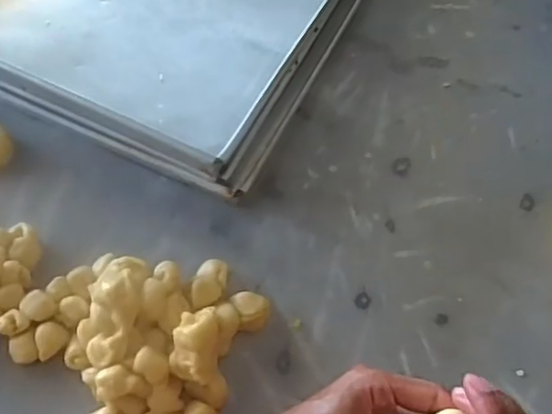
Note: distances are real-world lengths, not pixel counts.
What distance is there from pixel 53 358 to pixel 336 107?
0.978 ft

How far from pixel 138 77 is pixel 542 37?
1.230ft

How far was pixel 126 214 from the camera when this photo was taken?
0.484 meters

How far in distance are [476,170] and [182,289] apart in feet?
0.828

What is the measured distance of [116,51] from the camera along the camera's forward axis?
20.39 inches

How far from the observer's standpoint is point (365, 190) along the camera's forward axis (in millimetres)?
504

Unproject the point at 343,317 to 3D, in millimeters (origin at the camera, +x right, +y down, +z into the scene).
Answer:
(46, 75, 450)

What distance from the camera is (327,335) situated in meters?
0.442

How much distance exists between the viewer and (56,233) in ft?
1.528

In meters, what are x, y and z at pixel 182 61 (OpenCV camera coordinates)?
(-0.079, -0.123, 0.524)

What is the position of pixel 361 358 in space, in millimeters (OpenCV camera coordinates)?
(56, 100, 436)

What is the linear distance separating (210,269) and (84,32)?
236 mm

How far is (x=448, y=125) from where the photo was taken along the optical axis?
537mm

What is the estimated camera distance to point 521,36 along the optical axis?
0.595 meters

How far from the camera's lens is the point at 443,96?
556mm

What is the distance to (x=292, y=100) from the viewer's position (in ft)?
1.680

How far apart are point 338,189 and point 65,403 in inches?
9.81

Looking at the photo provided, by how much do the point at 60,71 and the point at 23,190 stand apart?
3.86 inches
